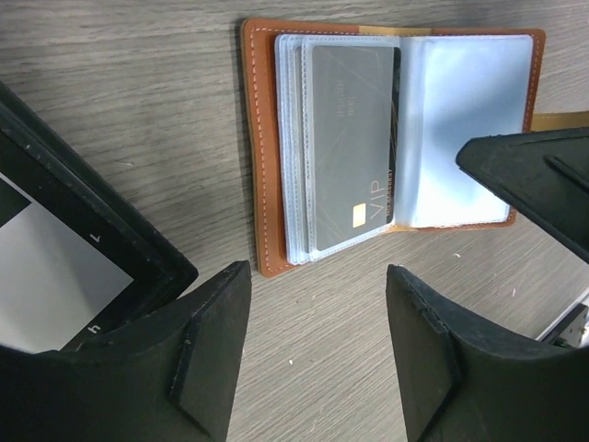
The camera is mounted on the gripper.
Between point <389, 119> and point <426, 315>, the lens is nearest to point <426, 315>.
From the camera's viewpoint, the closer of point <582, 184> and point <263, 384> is point <582, 184>.
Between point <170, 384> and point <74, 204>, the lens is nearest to point <170, 384>.
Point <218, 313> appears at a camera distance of 10.2 cm.
